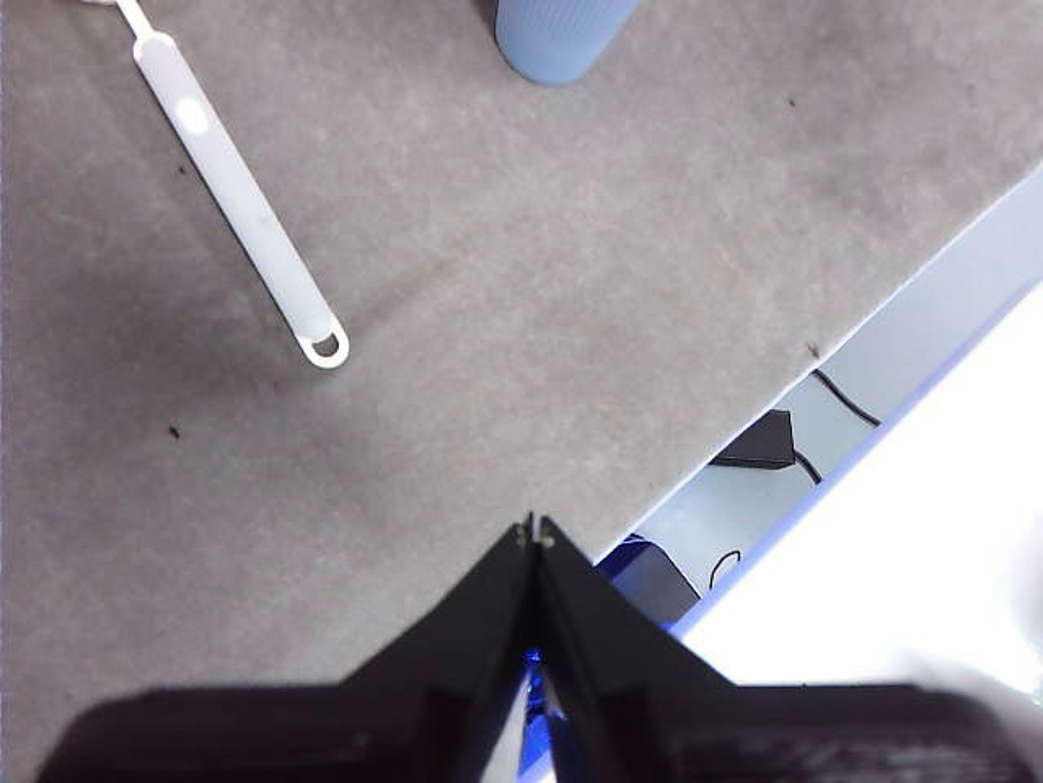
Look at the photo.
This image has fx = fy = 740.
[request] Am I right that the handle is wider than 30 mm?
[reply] No.
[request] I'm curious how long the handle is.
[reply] 170 mm.
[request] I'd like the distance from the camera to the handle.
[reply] 325 mm.
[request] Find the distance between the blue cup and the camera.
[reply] 380 mm.
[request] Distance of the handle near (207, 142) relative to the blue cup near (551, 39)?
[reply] 176 mm.
